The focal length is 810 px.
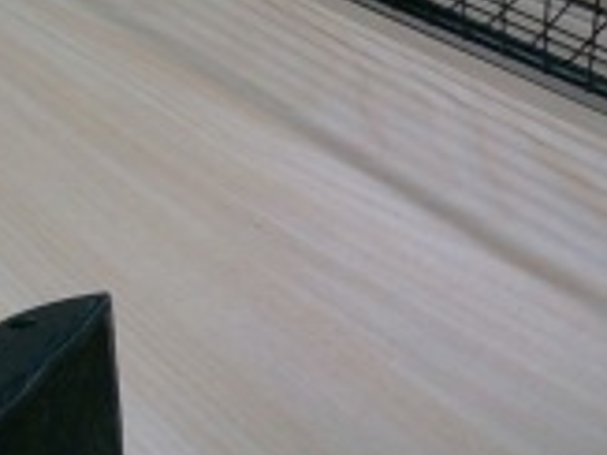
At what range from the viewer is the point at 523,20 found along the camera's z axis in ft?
0.76

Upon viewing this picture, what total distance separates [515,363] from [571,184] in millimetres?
51

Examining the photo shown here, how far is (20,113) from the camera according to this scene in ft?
0.84

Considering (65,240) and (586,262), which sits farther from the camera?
(65,240)

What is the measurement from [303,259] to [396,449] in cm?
5.5

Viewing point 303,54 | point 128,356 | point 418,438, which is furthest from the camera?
point 303,54

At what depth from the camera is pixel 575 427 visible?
0.16m

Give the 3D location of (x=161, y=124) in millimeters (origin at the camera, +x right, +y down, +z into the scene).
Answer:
(-40, -29, 241)

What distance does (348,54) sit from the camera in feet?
0.79

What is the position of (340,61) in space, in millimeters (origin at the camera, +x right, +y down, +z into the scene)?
(11, -48, 240)

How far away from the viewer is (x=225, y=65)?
0.25 meters

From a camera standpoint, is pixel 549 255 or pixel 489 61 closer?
pixel 549 255

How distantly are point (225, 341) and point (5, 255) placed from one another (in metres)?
0.07

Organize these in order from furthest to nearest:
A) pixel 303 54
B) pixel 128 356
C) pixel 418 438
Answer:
1. pixel 303 54
2. pixel 128 356
3. pixel 418 438

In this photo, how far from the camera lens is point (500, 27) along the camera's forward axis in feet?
0.77

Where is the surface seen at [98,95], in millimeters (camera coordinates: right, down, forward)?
(-61, -40, 255)

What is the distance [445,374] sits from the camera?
0.17 meters

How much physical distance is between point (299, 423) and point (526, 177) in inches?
3.27

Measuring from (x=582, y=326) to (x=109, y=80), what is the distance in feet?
0.53

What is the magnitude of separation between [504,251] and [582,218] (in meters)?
0.02

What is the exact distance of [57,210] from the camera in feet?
0.75

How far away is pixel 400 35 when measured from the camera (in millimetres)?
242

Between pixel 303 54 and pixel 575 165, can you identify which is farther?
pixel 303 54
